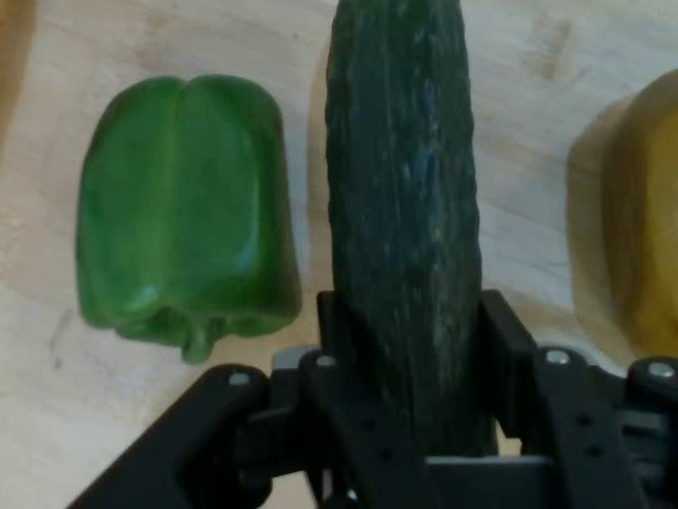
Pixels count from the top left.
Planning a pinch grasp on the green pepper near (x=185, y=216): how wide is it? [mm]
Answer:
63 mm
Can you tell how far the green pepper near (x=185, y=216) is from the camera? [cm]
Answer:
22.1 cm
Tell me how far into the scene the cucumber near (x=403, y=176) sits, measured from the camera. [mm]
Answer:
157 mm
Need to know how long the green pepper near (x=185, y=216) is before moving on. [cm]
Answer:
9.4 cm
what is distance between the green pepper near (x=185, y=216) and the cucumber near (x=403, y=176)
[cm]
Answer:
8.2 cm
